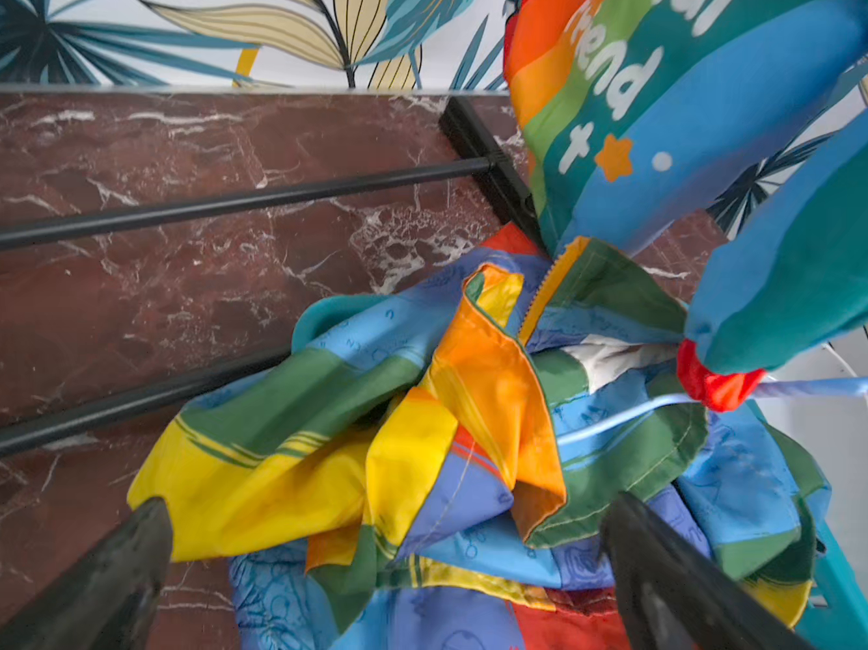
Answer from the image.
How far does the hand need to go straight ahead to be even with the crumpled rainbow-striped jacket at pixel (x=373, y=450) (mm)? 56 mm
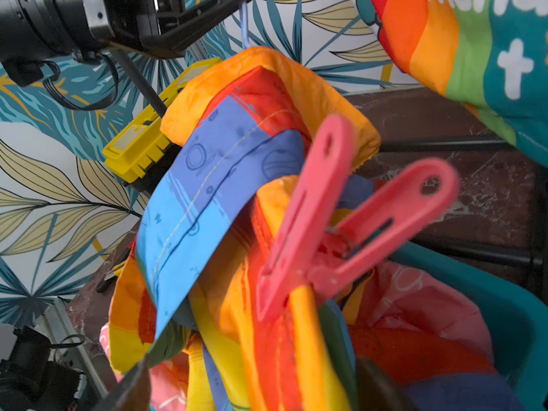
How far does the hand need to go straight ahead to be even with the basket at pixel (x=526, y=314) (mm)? 79 mm
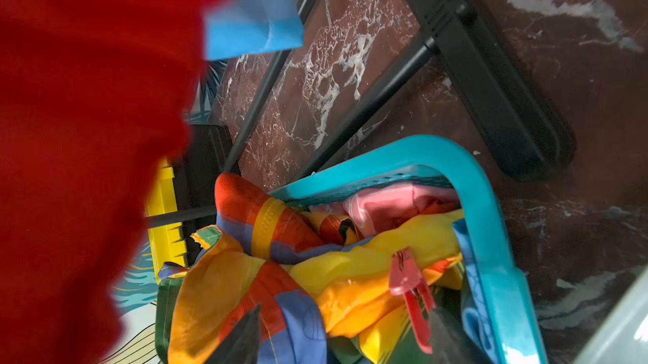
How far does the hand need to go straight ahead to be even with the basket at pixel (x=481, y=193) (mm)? 35 mm
